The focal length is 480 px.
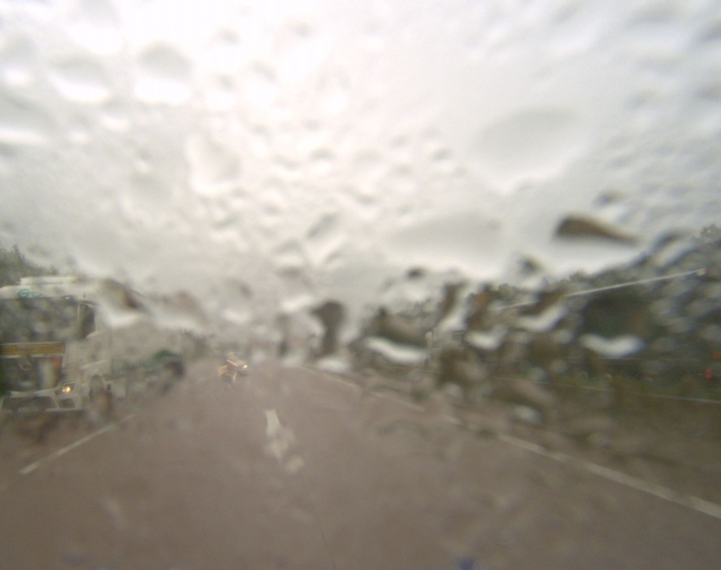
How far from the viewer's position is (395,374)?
1830 centimetres

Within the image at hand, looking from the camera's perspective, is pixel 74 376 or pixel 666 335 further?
pixel 666 335

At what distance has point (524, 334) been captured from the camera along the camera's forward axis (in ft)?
83.2

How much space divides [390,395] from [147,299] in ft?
33.8

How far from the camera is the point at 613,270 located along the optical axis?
79.7m

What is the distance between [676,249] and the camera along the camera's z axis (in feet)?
268

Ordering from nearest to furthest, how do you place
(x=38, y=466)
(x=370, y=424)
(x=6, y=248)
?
(x=38, y=466)
(x=370, y=424)
(x=6, y=248)

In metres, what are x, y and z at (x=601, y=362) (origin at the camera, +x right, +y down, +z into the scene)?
(8.63, 3.05, 20.05)

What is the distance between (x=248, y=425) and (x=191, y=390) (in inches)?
414

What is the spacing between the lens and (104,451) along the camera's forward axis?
715 cm

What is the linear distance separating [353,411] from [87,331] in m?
7.24

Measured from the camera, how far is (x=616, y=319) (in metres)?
19.8

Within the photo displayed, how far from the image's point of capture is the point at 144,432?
29.6 ft

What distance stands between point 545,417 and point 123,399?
11871 millimetres

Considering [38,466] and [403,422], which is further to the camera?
[403,422]

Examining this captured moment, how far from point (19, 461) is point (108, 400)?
6.40 metres

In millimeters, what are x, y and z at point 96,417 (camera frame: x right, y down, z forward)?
(-6823, 3359, 10920)

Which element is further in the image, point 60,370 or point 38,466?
point 60,370

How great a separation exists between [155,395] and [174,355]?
7.01 meters

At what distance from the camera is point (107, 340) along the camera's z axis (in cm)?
1277

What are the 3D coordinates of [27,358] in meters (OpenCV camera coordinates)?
(-8.14, 1.69, 10.13)

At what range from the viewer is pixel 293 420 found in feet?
35.9

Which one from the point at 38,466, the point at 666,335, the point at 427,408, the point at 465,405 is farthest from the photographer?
the point at 666,335
